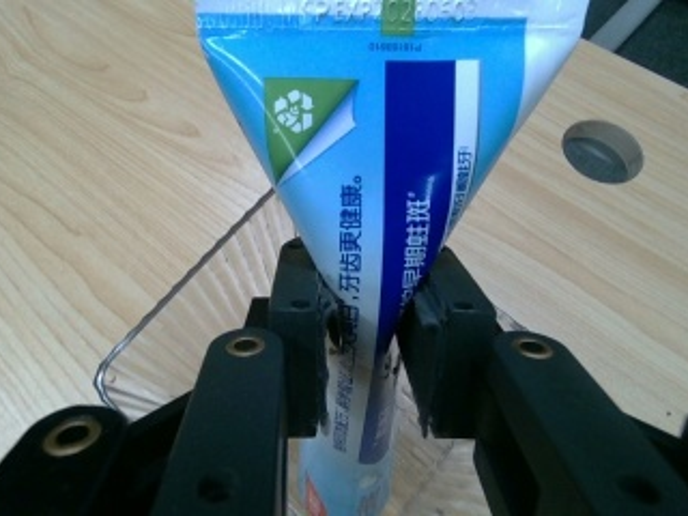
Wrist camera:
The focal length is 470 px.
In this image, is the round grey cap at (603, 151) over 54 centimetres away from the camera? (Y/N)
N

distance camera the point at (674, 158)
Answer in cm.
29.9 centimetres from the camera.

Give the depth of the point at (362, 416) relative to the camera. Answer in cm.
It's roughly 10.0 centimetres from the lens.

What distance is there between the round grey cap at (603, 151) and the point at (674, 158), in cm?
~4.3 centimetres

